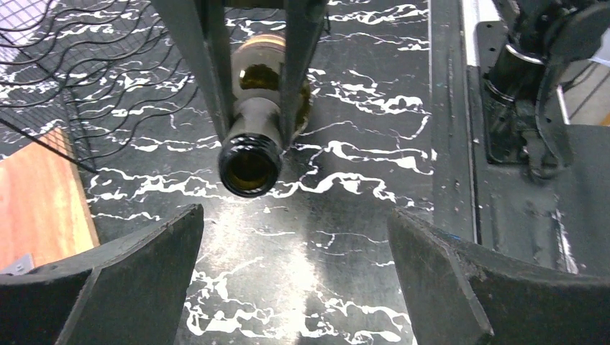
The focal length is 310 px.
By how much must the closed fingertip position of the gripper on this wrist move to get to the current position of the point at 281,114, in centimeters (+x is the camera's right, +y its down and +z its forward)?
(-0.7, -4.9, 1.1)

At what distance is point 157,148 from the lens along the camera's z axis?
393mm

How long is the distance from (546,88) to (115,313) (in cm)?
37.2

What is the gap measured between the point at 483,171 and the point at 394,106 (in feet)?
0.381

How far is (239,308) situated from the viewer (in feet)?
0.930

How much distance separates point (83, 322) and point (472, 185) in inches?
12.58

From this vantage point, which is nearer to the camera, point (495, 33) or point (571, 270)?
point (571, 270)

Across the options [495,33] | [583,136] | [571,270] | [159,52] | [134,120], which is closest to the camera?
[571,270]

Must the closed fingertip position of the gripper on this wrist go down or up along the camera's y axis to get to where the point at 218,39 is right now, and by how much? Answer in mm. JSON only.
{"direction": "up", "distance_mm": 79}

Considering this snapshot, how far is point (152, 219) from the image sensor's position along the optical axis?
1.132ft

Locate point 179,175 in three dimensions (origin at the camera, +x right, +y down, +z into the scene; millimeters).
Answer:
(-141, 0, 366)

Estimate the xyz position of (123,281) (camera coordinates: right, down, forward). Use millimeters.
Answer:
(-47, 28, 82)

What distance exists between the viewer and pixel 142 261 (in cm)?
9.2

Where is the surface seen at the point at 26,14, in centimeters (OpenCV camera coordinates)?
(-50.8, -30.0, 57.3)

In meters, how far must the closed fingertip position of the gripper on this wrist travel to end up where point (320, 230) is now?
0.161

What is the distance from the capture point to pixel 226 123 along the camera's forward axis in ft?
0.527

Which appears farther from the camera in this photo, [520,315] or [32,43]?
[32,43]

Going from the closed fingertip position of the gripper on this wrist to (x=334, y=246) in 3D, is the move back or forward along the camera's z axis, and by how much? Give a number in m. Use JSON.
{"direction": "forward", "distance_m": 0.145}

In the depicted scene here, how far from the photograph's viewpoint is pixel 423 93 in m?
0.357

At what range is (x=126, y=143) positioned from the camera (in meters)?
0.398

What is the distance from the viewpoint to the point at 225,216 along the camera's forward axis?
330 millimetres

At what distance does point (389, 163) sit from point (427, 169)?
0.038 metres

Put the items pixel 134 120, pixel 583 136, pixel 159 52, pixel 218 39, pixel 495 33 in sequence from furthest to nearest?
pixel 159 52
pixel 134 120
pixel 495 33
pixel 583 136
pixel 218 39

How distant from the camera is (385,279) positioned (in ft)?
0.895

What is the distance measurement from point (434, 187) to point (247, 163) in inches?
9.18

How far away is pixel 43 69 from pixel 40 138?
175 mm

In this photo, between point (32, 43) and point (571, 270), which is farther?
point (32, 43)
